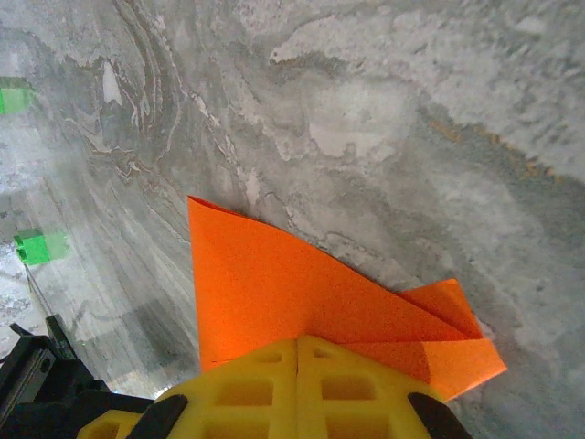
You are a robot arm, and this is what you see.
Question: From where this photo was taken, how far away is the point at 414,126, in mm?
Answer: 61mm from the camera.

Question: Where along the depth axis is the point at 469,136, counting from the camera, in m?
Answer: Estimated at 0.055m.

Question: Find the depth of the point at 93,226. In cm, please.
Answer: About 23.0cm from the camera.

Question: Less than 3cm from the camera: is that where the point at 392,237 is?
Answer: No.

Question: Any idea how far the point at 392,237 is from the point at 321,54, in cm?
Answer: Looks like 3.9cm.

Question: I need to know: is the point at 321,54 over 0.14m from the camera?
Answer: No.

